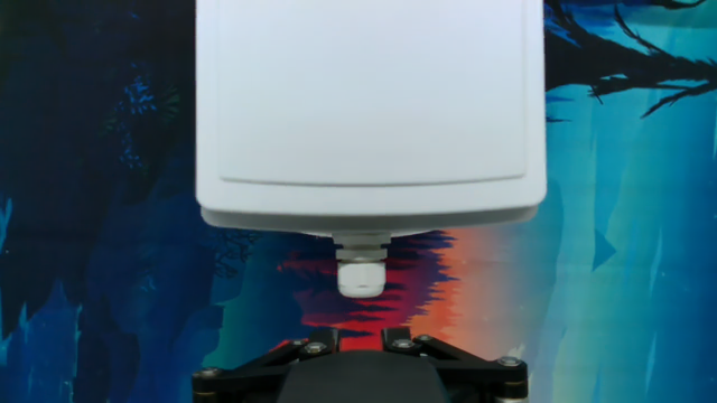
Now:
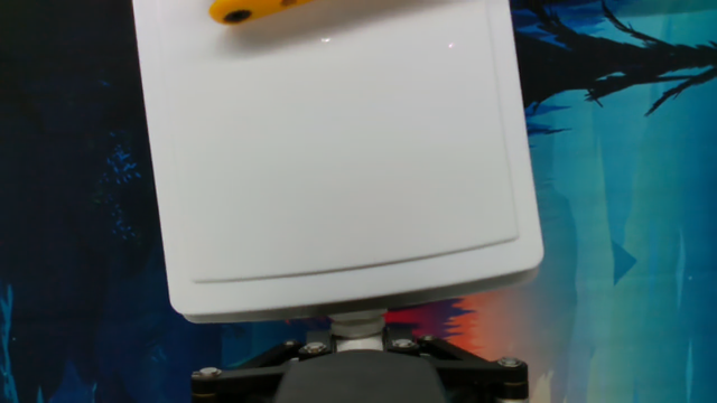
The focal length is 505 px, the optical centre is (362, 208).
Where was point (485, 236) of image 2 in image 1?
[493, 172]
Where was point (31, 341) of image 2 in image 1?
[24, 256]
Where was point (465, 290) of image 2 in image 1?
[467, 221]
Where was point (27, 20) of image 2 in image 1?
out of view
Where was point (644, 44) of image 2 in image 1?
[648, 51]
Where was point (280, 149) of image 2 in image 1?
[316, 65]
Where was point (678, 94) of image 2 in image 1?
[674, 102]
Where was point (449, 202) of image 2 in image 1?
[465, 135]
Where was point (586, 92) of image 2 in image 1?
[589, 88]
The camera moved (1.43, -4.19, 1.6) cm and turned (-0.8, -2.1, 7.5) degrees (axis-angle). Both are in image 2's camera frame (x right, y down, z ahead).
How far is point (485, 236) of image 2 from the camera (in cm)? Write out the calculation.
Match in image 1: (493, 172)
Lens distortion: small
Without the rotation = (493, 172) rotated by (0.8, 2.1, -7.5) degrees = (507, 146)
Disparity in y = 146 - 236 = -90 px
Pixels from centre = 146 - 208 = -62 px
Depth = (focal length · move down - pixels from centre · move ahead) / disparity = (505 · (-4.19) - (-62) · 1.6) / (-90) = (-2115.95 - (-99.2)) / (-90) = -2016.75 / (-90) = 22.4 cm
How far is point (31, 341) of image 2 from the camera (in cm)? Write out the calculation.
Match in image 1: (24, 256)
Lens distortion: small
Without the rotation = (24, 256) rotated by (0.8, 2.1, -7.5) degrees = (59, 289)
Disparity in y = 289 - 341 = -52 px
Pixels from centre = 289 - 208 = 81 px
Depth = (focal length · move down - pixels from centre · move ahead) / disparity = (505 · (-4.19) - 81 · 1.6) / (-52) = (-2115.95 - 129.6) / (-52) = -2245.55 / (-52) = 43.2 cm
